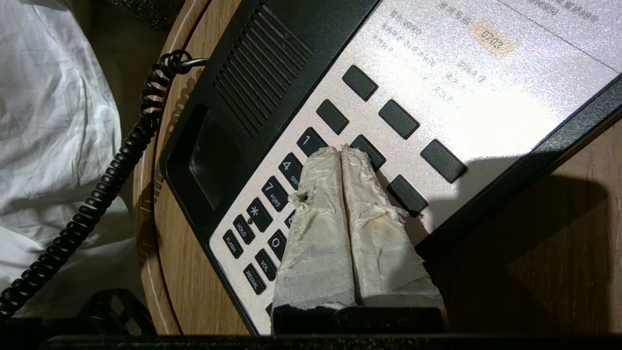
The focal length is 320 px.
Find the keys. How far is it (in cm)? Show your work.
Position in the image: (272, 194)
Endpoints: (266, 181), (284, 206)
Apparent span = √((284 − 266)² + (206 − 181)²) = 31 px
Real span ≈ 1.5 cm
Depth = focal length × real span / apparent span = 320 × 1.5 / 31 = 15.5 cm
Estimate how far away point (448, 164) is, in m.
0.108
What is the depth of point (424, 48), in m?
0.112
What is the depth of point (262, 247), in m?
0.161
